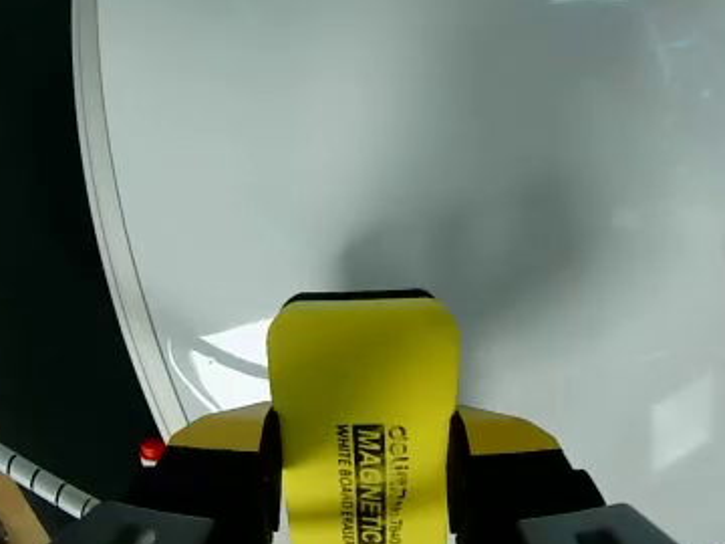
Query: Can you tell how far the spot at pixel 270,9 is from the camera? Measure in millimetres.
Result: Close to 158 mm.
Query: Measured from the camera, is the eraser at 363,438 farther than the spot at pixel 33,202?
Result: no
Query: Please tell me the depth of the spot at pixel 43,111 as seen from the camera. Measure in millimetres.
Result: Maybe 165 mm.
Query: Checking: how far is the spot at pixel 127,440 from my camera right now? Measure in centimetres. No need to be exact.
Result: Roughly 18 cm.
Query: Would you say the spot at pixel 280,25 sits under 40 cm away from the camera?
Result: yes
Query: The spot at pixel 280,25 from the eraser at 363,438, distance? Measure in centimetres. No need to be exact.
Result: Roughly 16 cm in a straight line.
